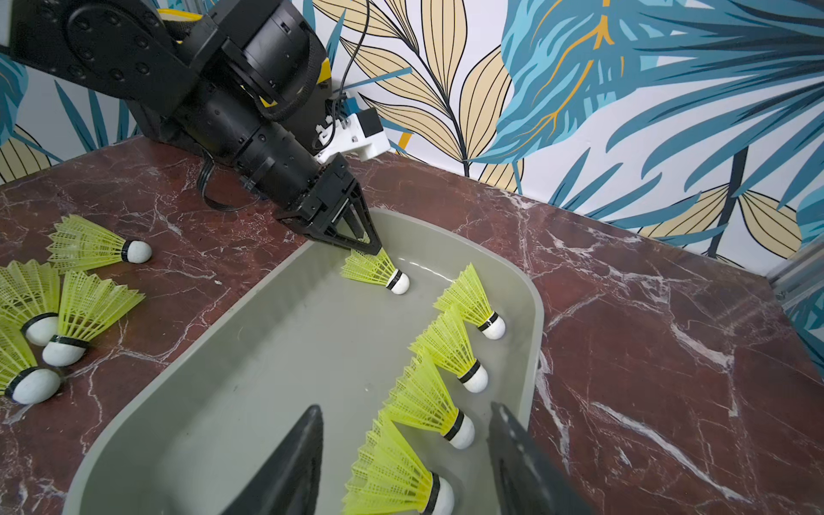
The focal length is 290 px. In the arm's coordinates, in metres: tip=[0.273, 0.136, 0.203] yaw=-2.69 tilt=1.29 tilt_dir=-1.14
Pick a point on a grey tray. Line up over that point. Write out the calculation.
Grey tray: pixel (310, 342)
Where the gripper would land: (385, 507)
Gap right in the picture: about -0.088 m
Gap up in the picture: about 0.133 m
Picture right, in the arm's axes = (cos(yaw), sin(yaw)) = (cos(-2.69), sin(-2.69)) = (-0.900, -0.436)
Picture up, in the arm's axes = (-sin(yaw), cos(yaw)) = (0.436, -0.900)
Move = gap right * picture right + gap up * picture up = -0.088 * (-0.900, -0.436) + 0.133 * (0.436, -0.900) = (0.137, -0.081) m
Goal = tip + move = (0.273, 0.136) + (0.137, -0.081) = (0.410, 0.055) m
Distance to move = sqrt(0.137^2 + (-0.081)^2) = 0.159 m
Lined up already (within 0.02 m)? 0.159 >= 0.02, so no
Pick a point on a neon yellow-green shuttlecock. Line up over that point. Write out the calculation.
Neon yellow-green shuttlecock: pixel (465, 295)
Where the gripper would land: (385, 507)
Gap right in the picture: about 0.075 m
Gap up in the picture: about 0.168 m
Picture right, in the arm's axes = (cos(yaw), sin(yaw)) = (cos(-2.69), sin(-2.69)) = (-0.900, -0.436)
Picture up, in the arm's axes = (-sin(yaw), cos(yaw)) = (0.436, -0.900)
Move = gap right * picture right + gap up * picture up = 0.075 * (-0.900, -0.436) + 0.168 * (0.436, -0.900) = (0.006, -0.184) m
Goal = tip + move = (0.273, 0.136) + (0.006, -0.184) = (0.279, -0.048) m
Distance to move = sqrt(0.006^2 + (-0.184)^2) = 0.184 m
Lined up already (within 0.02 m)? 0.184 >= 0.02, so no
